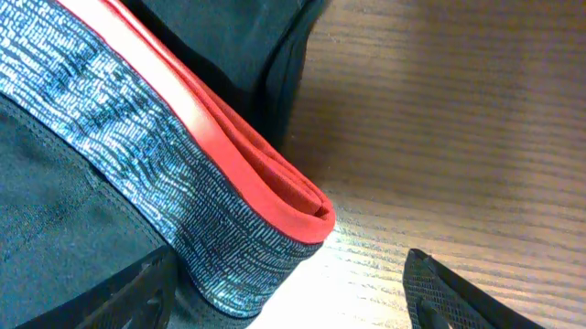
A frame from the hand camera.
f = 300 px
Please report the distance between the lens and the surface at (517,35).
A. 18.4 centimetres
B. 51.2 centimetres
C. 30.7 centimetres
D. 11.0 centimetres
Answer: D
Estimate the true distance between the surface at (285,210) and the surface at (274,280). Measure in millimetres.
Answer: 24 millimetres
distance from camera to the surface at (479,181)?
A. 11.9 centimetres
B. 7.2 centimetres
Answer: A
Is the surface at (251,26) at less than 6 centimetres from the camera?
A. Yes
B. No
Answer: B
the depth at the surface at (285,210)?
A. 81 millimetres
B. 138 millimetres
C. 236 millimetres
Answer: A
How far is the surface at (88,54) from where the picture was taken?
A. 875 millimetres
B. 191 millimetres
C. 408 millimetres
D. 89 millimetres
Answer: D
